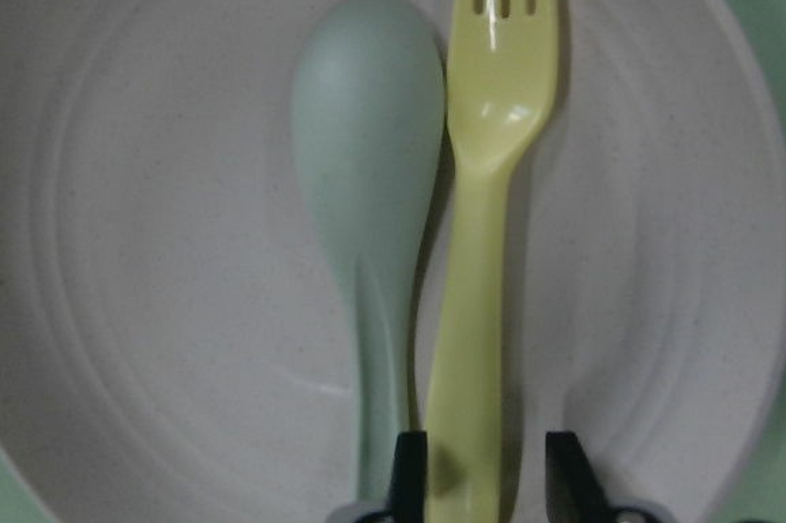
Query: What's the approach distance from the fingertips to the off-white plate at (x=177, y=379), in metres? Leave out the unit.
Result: 0.015
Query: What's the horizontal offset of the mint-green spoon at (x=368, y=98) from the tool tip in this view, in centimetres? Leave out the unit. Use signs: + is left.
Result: 2.7
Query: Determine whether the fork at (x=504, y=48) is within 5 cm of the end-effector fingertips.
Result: no
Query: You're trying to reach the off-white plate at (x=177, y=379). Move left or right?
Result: left
